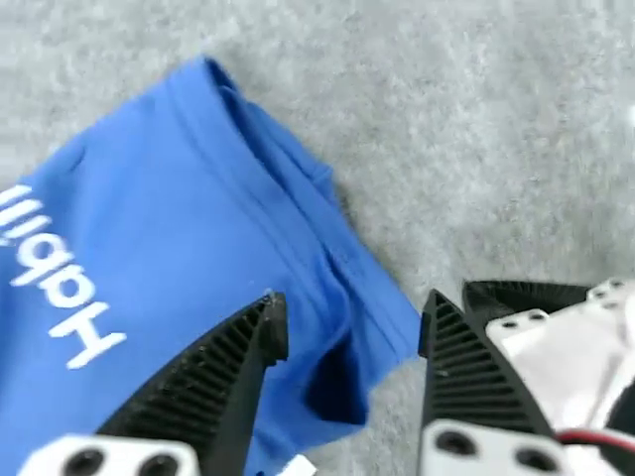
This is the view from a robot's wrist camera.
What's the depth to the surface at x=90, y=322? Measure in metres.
Its depth is about 0.191 metres.
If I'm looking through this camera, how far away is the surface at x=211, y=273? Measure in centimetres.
Roughly 19.9 centimetres.
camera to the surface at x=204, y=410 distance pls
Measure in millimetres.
The depth is 87 millimetres.
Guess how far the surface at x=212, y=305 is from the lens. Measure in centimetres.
Somewhere near 19.8 centimetres.
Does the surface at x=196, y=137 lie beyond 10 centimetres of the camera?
Yes.
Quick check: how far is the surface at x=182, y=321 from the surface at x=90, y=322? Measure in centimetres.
approx 3.7 centimetres
